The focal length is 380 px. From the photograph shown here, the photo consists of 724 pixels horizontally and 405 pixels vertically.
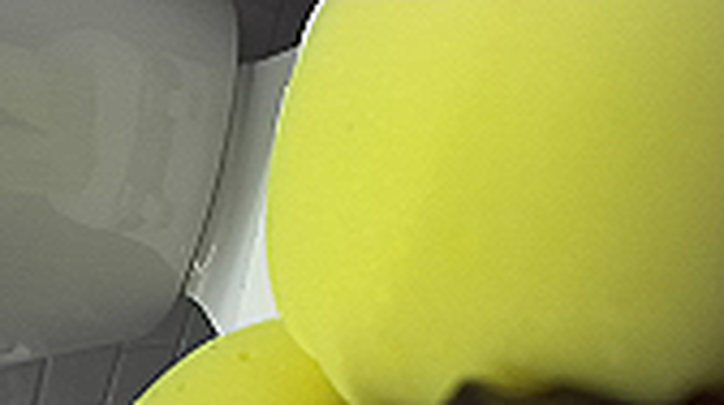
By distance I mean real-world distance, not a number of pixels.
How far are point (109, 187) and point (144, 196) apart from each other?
24 millimetres

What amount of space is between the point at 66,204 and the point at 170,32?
14.7 cm

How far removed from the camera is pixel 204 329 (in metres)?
0.616

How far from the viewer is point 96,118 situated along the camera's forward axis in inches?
10.33

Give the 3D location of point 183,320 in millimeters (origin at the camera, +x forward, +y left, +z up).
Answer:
(580, 260, -178)

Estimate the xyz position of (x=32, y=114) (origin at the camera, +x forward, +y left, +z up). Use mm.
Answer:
(239, 204, 59)

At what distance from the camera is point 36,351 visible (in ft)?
1.017

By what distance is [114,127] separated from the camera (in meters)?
0.270

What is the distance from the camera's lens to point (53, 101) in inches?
9.64

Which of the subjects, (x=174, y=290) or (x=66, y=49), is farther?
(x=174, y=290)

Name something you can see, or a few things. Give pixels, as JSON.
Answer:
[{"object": "sponge", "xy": [484, 196]}]

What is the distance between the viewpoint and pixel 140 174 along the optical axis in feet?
0.947

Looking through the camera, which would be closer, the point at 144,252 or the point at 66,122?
the point at 66,122

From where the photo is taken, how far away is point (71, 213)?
0.886 ft

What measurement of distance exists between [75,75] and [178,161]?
0.283 ft

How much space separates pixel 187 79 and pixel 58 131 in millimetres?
94

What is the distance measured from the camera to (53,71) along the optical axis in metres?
0.241
